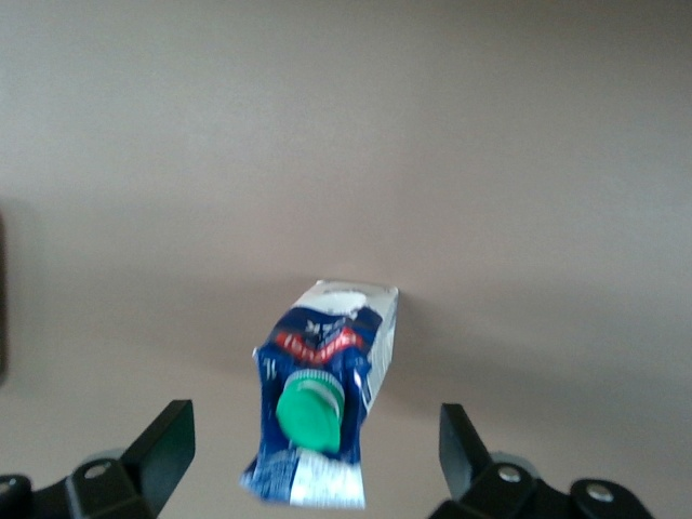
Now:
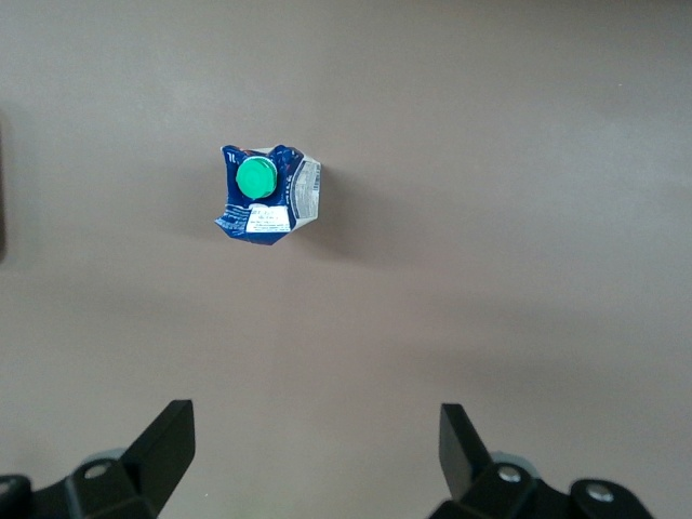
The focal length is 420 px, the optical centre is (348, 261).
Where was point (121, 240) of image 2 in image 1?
[138, 370]
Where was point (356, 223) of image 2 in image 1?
[445, 371]
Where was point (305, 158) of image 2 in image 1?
[381, 319]
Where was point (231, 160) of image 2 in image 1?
[270, 373]
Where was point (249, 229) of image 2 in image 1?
[295, 493]
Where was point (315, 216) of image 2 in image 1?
[389, 363]
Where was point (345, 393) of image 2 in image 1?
out of view
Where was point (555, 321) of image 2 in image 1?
out of view
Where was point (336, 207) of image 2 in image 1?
[418, 348]
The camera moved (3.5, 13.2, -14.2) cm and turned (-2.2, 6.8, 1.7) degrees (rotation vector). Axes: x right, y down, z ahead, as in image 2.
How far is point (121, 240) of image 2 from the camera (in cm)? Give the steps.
In image 1: (138, 370)
Lens distortion: small
Corrected for the turn = (138, 370) rotated by (2.2, -6.8, -1.7) degrees = (77, 367)
Parallax in y = 367 - 240 = 127 px
Pixels from centre = 367 - 261 = 106 px
Depth = (focal length * move down - pixels from centre * move ahead) / parallax = (420 * 13.2 - 106 * (-14.2)) / 127 = (5544 - (-1505.2)) / 127 = 7049.2 / 127 = 55.5 cm
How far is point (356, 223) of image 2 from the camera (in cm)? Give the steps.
In image 1: (445, 371)
Lens distortion: small
Corrected for the turn = (445, 371) rotated by (2.2, -6.8, -1.7) degrees = (396, 350)
Parallax in y = 350 - 223 = 127 px
Pixels from centre = 350 - 261 = 89 px
Depth = (focal length * move down - pixels from centre * move ahead) / parallax = (420 * 13.2 - 89 * (-14.2)) / 127 = (5544 - (-1263.8)) / 127 = 6807.8 / 127 = 53.6 cm
